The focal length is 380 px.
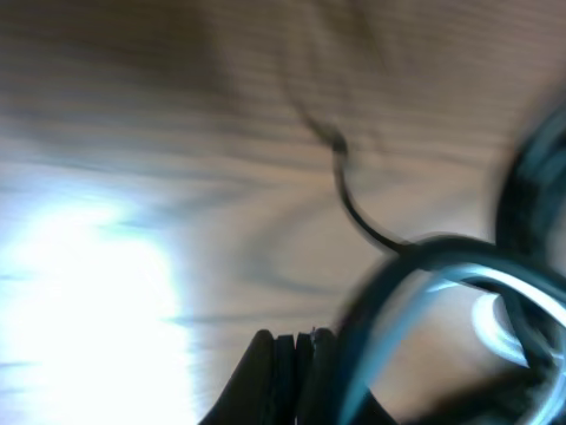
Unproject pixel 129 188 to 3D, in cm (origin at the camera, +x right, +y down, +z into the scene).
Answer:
(-6.4, -1.0, 16.1)

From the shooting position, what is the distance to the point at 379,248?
239 millimetres

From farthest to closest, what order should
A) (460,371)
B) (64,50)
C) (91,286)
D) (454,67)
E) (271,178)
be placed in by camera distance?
(460,371)
(454,67)
(271,178)
(91,286)
(64,50)

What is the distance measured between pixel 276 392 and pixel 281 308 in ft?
0.49

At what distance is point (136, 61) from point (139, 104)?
1.6cm

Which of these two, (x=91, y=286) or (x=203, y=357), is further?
(x=203, y=357)

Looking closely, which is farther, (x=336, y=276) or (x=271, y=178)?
(x=336, y=276)

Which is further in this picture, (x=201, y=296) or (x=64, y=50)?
(x=201, y=296)

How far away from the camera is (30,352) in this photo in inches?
6.45

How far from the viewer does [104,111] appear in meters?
0.15

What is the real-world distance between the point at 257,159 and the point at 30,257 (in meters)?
0.10

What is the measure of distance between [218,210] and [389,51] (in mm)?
120

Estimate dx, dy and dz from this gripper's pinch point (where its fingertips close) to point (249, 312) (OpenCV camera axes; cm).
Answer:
(-1.9, 2.0, 11.4)

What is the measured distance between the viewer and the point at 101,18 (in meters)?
0.14

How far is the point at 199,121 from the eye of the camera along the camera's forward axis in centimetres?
16.6

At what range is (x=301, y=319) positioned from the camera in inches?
8.98

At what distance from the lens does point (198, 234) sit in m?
0.18

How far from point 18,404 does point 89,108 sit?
0.13 m

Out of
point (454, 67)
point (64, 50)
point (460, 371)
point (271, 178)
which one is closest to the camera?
point (64, 50)

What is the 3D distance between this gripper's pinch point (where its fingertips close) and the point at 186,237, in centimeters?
9.9

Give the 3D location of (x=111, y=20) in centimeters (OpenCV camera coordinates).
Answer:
(-6.3, -7.0, 14.0)

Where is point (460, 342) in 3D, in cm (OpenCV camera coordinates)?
(14.5, 10.6, 30.8)

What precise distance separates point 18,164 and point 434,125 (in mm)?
210

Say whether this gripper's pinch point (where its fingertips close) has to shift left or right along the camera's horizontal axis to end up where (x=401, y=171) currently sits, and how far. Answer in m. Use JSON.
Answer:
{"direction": "right", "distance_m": 0.070}

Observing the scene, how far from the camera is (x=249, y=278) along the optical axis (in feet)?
0.66

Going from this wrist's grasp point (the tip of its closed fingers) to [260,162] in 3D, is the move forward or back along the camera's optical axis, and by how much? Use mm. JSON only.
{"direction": "forward", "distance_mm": 89}

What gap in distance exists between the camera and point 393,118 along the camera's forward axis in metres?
0.21
